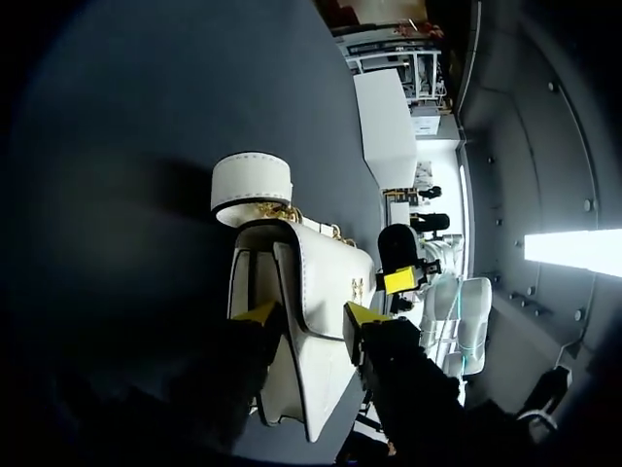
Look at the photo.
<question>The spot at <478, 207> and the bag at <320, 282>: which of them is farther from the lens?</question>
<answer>The spot at <478, 207> is more distant.</answer>
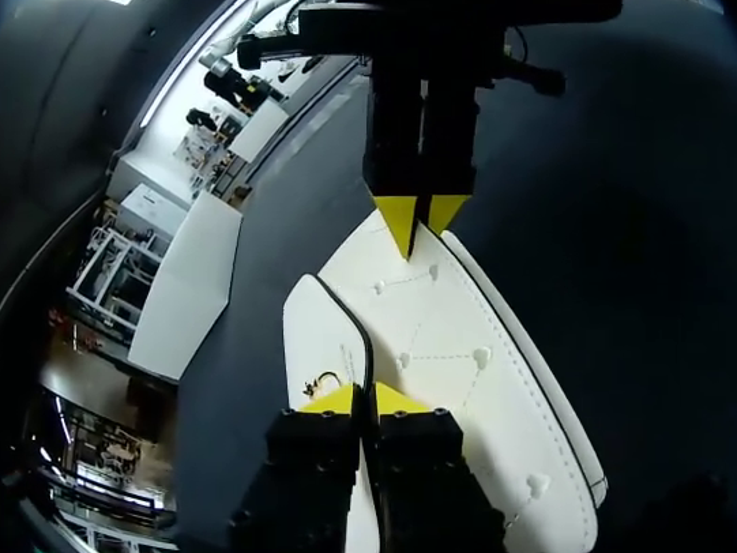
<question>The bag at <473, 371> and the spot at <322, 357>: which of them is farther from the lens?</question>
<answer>The spot at <322, 357> is more distant.</answer>
